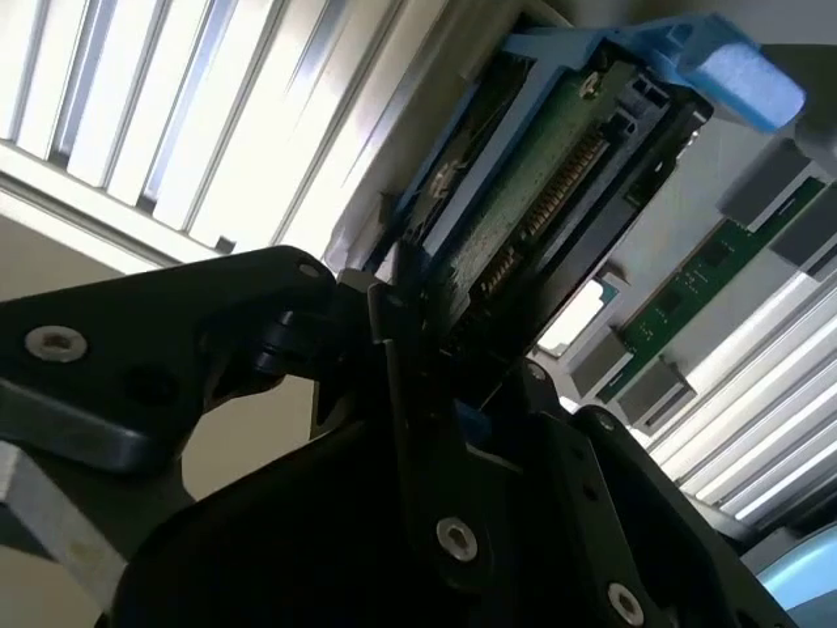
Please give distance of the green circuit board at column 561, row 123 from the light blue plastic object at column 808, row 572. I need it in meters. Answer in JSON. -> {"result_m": 0.357}
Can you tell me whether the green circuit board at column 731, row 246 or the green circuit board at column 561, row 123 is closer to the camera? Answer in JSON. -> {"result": "green circuit board at column 561, row 123"}
